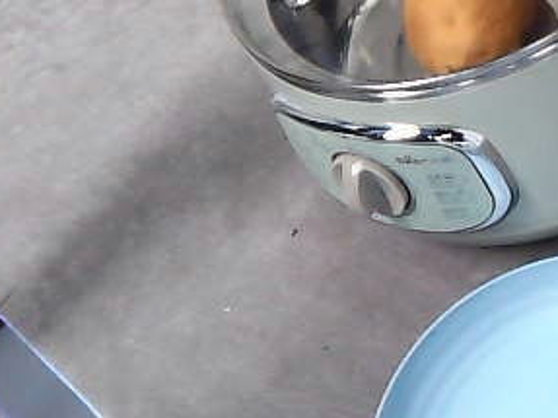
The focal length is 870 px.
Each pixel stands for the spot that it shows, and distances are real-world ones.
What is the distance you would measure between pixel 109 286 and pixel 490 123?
0.307 metres

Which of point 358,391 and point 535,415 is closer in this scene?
point 535,415

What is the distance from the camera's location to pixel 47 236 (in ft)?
2.076

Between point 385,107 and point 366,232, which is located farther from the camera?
point 366,232

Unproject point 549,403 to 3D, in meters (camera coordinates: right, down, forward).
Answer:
(0.123, 0.089, 0.383)

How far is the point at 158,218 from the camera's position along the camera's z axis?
23.22 inches

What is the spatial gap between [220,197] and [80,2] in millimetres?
278

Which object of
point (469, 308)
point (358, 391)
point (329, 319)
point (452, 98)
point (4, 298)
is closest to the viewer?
point (452, 98)

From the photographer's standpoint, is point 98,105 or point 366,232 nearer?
point 366,232

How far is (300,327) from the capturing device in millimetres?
487

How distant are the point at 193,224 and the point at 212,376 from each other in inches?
4.41

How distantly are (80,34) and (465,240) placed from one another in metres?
0.429

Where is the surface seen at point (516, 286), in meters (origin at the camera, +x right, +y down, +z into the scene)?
(0.113, 0.036, 0.410)

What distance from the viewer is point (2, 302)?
619 millimetres

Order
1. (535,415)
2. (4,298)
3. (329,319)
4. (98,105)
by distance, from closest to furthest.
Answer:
1. (535,415)
2. (329,319)
3. (4,298)
4. (98,105)

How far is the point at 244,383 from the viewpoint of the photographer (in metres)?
0.486

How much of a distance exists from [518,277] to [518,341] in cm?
3.1

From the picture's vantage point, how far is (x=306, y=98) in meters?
0.390

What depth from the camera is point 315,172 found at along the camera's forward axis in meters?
0.436

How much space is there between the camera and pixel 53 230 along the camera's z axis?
634mm

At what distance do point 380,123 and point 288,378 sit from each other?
0.168 meters

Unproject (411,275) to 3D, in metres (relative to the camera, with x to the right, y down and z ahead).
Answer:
(0.070, 0.035, 0.469)

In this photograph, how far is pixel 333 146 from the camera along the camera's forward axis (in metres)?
0.395
